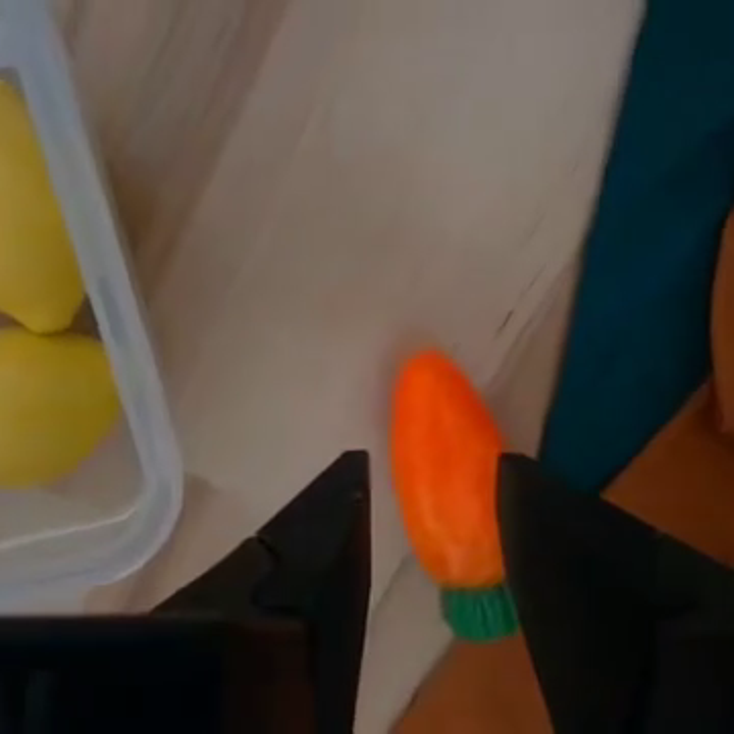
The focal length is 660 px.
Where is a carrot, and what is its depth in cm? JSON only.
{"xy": [447, 490], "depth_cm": 19.0}
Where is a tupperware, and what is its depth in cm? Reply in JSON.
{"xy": [119, 388], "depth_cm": 17.3}
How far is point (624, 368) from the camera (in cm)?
21.7
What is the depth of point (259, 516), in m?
0.224
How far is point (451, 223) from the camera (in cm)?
20.4
